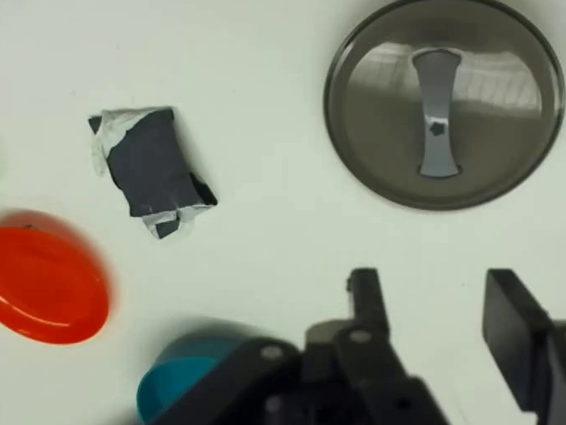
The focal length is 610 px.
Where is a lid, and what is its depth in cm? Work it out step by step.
Pixel: (445, 76)
Edge pixels: (324, 100), (563, 100)
Size in pixels = 563 − 324 = 239 px
Real size ≈ 11.3 cm
Distance = focal length × real size ÷ size in pixels = 610 × 11.3 ÷ 239 = 28.8 cm
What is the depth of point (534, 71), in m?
0.280
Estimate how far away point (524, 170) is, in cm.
30.1
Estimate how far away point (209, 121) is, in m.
0.324
